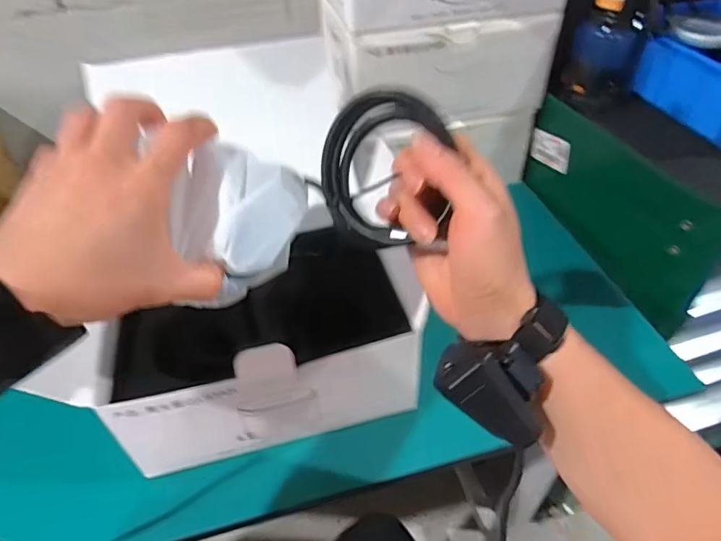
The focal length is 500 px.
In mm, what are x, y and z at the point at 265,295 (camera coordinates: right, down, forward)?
(-95, 25, 502)

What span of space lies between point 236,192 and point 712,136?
57.6 centimetres

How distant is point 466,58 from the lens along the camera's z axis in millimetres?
621

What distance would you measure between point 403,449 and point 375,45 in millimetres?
440

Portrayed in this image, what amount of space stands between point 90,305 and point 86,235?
0.116 ft

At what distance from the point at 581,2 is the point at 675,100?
17.5 centimetres

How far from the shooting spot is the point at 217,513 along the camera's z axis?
470 millimetres

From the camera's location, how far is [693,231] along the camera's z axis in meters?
0.540

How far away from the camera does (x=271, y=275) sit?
0.377 meters

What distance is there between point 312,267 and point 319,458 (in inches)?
7.30

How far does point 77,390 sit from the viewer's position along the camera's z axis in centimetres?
38.9

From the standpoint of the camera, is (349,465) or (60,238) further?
(349,465)

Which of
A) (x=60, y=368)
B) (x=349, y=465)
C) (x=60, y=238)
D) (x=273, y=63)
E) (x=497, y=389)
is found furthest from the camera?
(x=273, y=63)

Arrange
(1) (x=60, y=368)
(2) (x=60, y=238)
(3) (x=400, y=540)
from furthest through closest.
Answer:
(3) (x=400, y=540), (1) (x=60, y=368), (2) (x=60, y=238)

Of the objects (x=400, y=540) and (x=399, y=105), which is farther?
(x=400, y=540)

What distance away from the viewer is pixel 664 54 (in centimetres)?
66.0

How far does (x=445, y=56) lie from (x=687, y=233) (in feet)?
1.119

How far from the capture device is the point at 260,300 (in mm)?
503

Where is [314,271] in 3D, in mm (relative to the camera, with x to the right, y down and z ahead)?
(-46, 1, 497)

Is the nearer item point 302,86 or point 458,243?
point 458,243

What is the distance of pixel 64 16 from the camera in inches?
26.03

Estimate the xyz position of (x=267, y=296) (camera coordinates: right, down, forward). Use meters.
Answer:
(-0.093, 0.026, 0.501)

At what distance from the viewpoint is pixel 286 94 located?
587mm
